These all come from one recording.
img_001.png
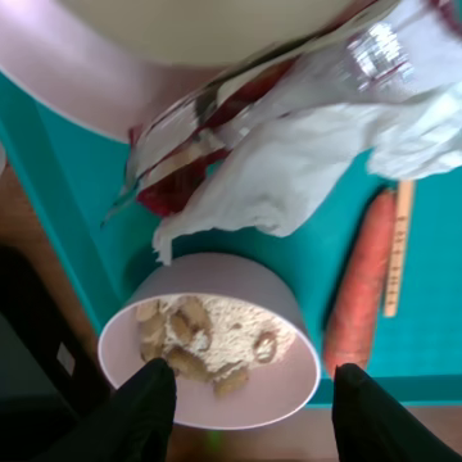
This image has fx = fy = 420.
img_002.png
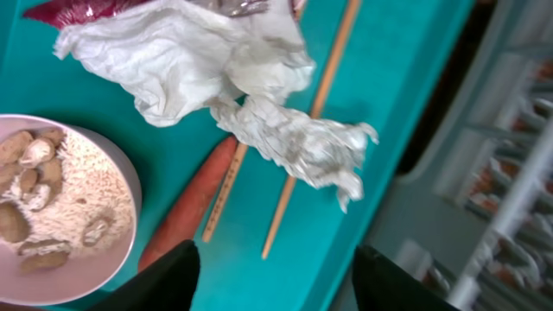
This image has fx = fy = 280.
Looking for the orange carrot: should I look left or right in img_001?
Right.
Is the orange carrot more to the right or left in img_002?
Left.
